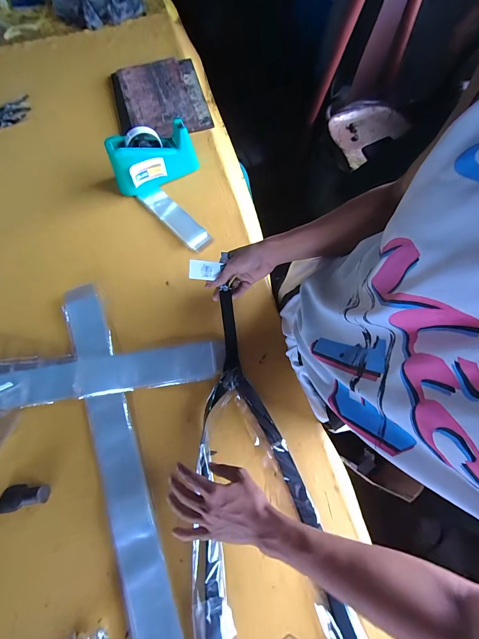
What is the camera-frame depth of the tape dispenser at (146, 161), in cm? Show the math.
Opposite edges: (112, 170), (193, 145)
True size across the view: about 20.2 cm
Size in the image = sqrt((193 - 112)^2 + (170 - 145)^2) = 85 px
Focal length: about 290 px
Distance from the camera = focal length * true size / size in the image = 290 * 20.2 / 85 = 68.9 cm
